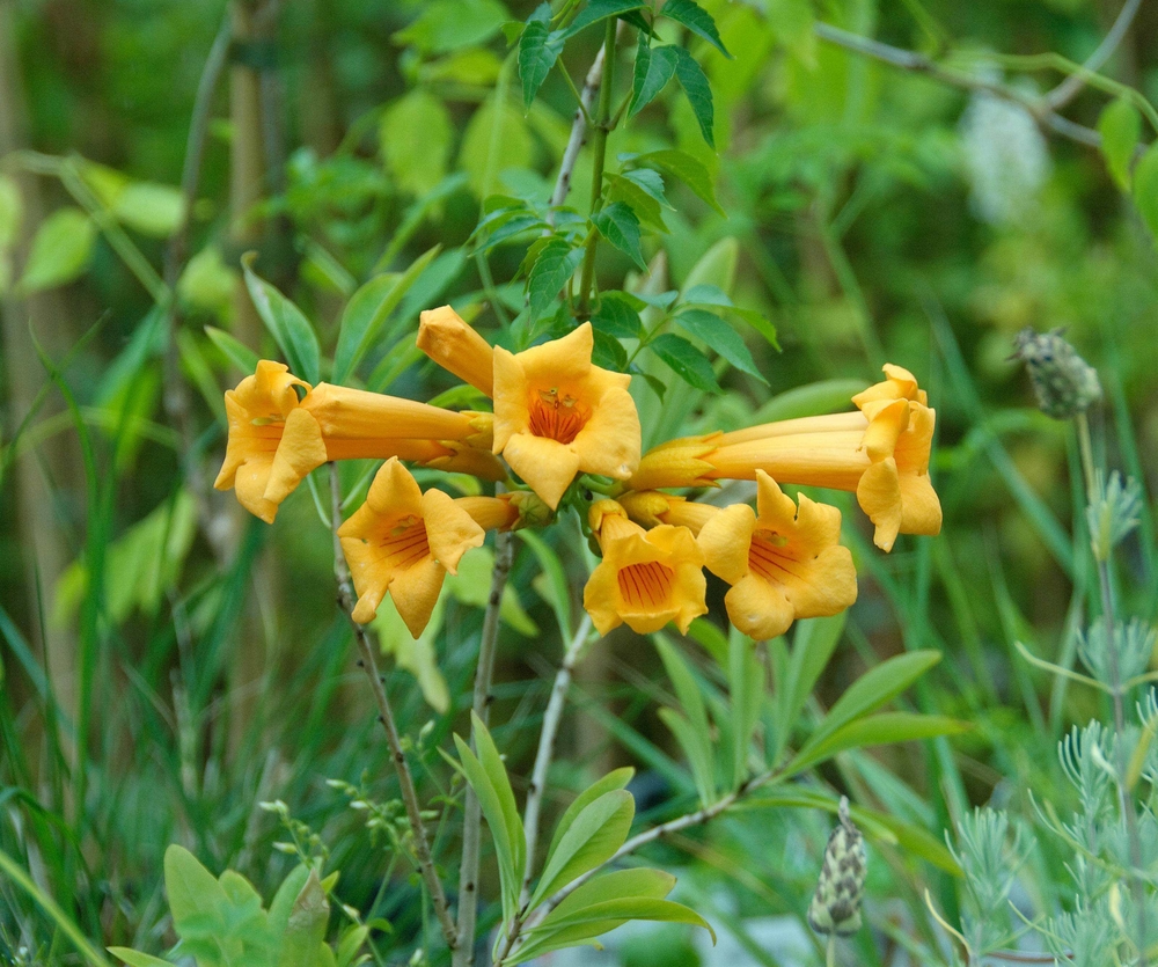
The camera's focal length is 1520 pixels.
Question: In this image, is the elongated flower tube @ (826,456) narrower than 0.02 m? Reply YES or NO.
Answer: NO

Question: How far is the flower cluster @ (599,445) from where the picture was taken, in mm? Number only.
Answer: 353

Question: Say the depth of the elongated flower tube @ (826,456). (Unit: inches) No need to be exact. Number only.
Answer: 15

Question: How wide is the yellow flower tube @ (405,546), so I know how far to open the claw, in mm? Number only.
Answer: 37

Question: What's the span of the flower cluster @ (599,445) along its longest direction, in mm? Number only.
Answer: 174

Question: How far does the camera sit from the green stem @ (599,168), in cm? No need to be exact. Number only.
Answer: 39

